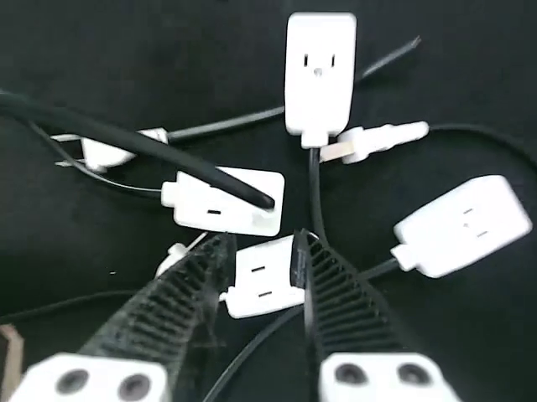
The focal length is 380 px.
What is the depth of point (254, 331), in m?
0.189
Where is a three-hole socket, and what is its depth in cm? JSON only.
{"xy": [319, 72], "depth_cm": 16.9}
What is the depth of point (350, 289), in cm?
10.5
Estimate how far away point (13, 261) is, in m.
0.194
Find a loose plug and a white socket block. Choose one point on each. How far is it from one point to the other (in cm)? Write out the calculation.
Loose plug: pixel (372, 139), depth ≈ 17.2 cm
White socket block: pixel (261, 281), depth ≈ 17.0 cm
Difference in the image plane ≈ 8.1 cm
Depth difference = 17.2 − 17.0 = 0.2 cm
Total distance = √(difference in the image plane² + depth difference²) = √(8.1² + 0.2²) = 8.1 cm
